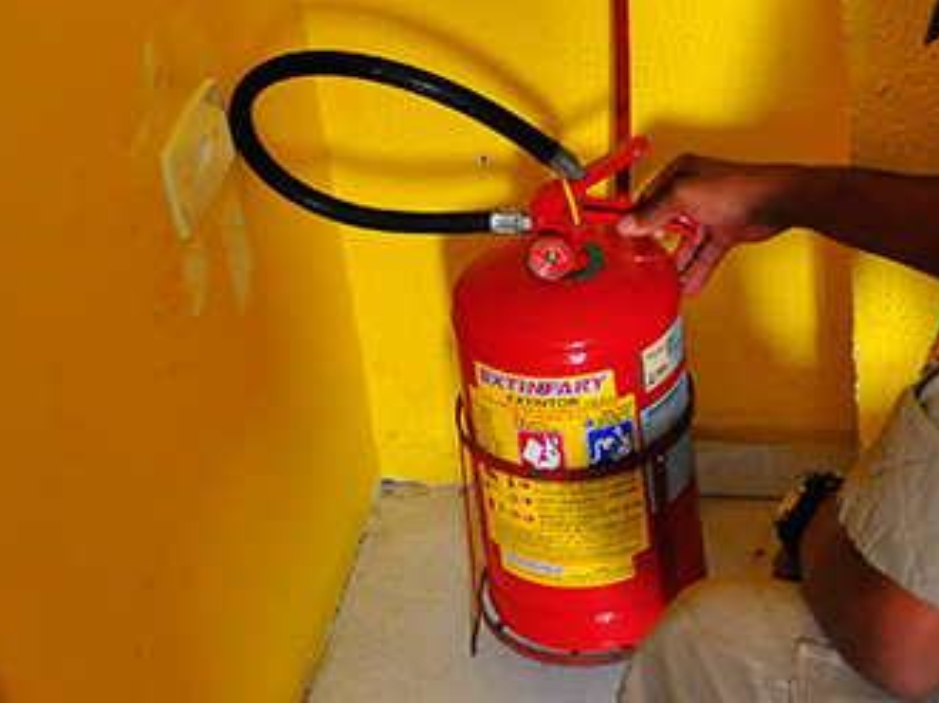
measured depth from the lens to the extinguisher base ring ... 7.7 ft
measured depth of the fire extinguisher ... 7.0 ft
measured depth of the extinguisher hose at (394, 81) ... 6.6 ft
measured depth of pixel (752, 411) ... 8.3 ft
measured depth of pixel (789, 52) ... 7.6 ft
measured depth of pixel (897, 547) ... 5.7 ft
